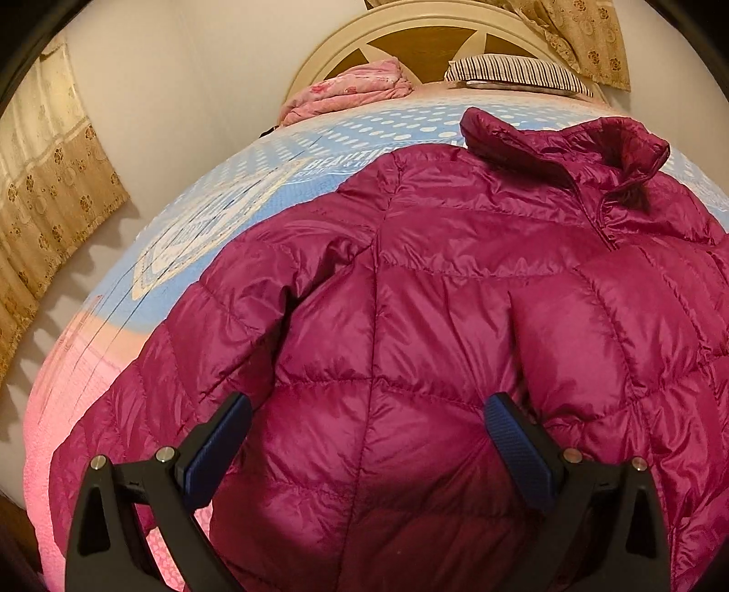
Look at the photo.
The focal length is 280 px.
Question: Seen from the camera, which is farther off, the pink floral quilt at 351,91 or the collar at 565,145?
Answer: The pink floral quilt.

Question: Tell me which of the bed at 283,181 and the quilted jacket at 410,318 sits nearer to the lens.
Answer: The quilted jacket.

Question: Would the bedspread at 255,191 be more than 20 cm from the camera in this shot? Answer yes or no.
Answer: Yes.

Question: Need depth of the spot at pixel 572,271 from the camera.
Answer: 11.8 cm.

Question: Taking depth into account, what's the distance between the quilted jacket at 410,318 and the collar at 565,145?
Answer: 27.7 cm.

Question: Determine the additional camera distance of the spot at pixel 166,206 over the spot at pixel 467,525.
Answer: 59.7 cm.

